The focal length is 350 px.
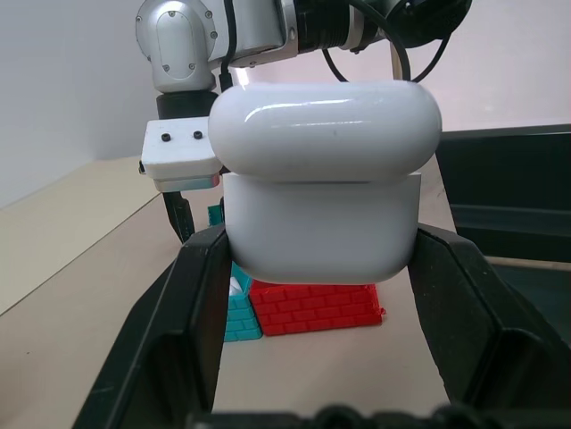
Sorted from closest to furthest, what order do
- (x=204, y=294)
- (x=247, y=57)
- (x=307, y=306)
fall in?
(x=204, y=294) → (x=307, y=306) → (x=247, y=57)

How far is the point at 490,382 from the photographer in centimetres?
6.3

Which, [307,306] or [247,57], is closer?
[307,306]

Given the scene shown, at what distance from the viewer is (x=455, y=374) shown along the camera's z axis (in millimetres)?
70

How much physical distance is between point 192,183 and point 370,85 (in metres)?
0.167

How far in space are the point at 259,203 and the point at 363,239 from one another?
27mm

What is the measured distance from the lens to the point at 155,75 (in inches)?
9.77

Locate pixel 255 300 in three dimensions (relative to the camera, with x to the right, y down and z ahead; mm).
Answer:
(-17, 48, 203)

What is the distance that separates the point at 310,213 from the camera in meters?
0.085

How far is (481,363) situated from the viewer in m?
0.062

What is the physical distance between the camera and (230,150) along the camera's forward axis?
7.2 centimetres

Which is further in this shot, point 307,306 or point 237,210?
point 307,306

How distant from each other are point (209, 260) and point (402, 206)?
0.047 m

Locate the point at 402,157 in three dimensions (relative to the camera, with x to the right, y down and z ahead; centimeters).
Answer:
(2.4, -1.2, 7.1)

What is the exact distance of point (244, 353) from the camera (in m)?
0.206

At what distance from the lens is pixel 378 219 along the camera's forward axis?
8.4cm

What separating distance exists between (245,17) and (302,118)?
0.713 feet

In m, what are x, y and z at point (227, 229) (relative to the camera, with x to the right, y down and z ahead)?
(-0.015, 0.003, 0.093)

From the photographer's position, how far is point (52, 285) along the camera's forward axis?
0.339m

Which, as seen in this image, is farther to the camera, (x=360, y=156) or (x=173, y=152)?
(x=173, y=152)

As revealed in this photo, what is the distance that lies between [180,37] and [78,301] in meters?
0.231

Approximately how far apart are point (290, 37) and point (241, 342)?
0.719 ft

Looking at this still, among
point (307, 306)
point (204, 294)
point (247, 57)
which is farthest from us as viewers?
point (247, 57)
